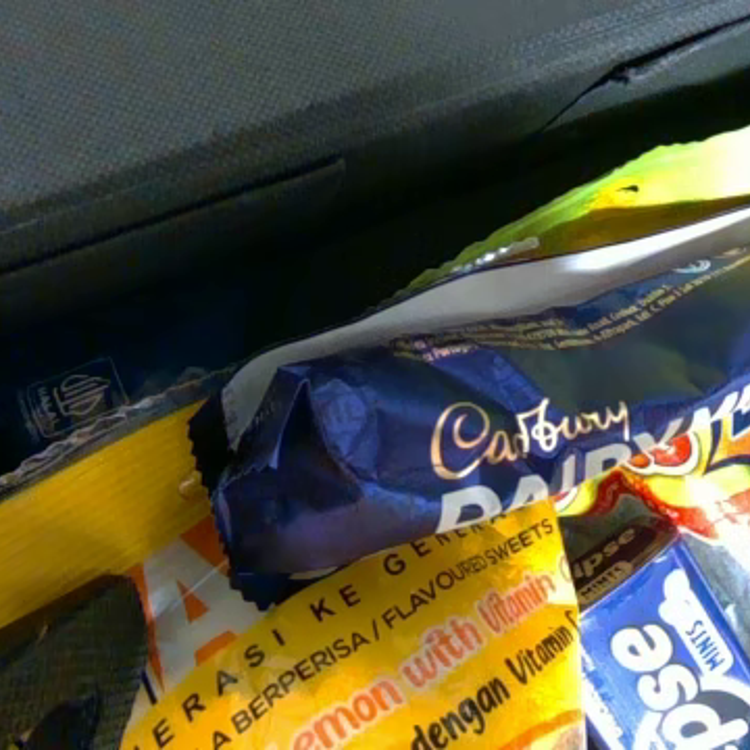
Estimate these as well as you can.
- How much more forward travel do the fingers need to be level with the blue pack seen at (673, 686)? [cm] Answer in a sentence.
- The forward offset of the blue pack seen at (673, 686) from the gripper's fingertips along the approach axis is 2.2 cm.
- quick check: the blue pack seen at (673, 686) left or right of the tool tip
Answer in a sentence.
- In the photo, the blue pack seen at (673, 686) is found to the right of the gripper.
